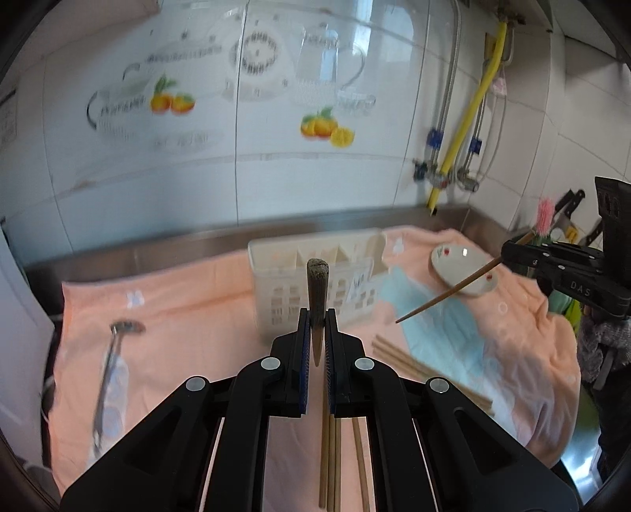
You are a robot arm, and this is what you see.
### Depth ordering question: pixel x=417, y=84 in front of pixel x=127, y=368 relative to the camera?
No

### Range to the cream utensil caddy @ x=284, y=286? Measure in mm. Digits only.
276

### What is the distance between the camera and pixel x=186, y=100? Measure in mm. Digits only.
243

